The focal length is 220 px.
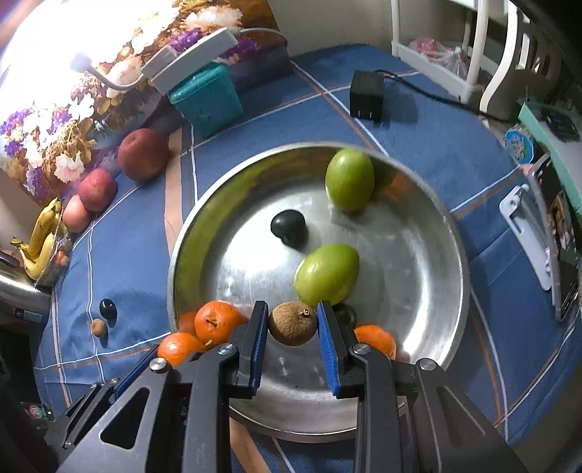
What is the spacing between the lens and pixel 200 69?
7.67 inches

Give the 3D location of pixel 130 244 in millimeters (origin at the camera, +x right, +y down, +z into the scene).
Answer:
(-208, -7, 236)

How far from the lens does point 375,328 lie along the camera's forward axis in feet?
0.446

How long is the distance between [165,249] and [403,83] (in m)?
0.392

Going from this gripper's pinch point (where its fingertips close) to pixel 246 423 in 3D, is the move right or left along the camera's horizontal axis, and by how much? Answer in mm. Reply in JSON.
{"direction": "left", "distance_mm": 32}

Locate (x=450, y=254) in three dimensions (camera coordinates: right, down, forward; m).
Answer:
(0.117, 0.003, 0.131)

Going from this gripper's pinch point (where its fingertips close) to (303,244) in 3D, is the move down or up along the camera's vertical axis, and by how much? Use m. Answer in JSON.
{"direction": "up", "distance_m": 0.041}

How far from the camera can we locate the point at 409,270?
0.524ft

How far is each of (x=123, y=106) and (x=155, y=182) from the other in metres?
0.158

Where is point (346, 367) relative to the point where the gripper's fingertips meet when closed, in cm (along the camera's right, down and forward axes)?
(2.0, 0.7, -5.7)

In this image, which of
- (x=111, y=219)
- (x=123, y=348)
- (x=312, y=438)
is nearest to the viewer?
(x=312, y=438)

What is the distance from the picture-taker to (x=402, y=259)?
0.164 m

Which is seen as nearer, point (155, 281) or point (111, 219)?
point (155, 281)

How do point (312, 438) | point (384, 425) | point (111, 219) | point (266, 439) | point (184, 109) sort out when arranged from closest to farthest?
point (384, 425) < point (312, 438) < point (266, 439) < point (184, 109) < point (111, 219)

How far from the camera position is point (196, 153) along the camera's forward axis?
258 mm

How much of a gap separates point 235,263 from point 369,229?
121 mm

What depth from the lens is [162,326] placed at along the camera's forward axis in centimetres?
19.2

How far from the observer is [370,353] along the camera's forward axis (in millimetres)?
75

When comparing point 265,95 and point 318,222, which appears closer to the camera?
point 318,222

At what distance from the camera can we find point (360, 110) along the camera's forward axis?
0.207m

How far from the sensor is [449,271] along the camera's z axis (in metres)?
0.132

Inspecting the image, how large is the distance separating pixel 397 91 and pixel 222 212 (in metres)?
0.287

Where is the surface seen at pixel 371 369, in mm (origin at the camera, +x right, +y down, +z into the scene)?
(29, 42, 67)

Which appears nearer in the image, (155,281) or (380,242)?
(380,242)

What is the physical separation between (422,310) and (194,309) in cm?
18.6

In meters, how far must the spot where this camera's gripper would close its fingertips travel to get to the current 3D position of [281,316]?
0.018

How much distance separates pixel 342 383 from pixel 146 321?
22.1 centimetres
